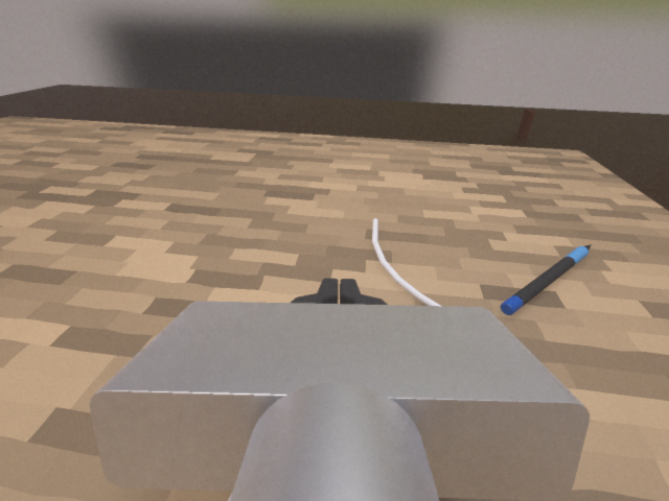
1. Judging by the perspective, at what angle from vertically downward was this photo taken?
approximately 55 deg
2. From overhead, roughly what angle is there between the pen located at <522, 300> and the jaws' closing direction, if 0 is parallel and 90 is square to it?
approximately 38 deg
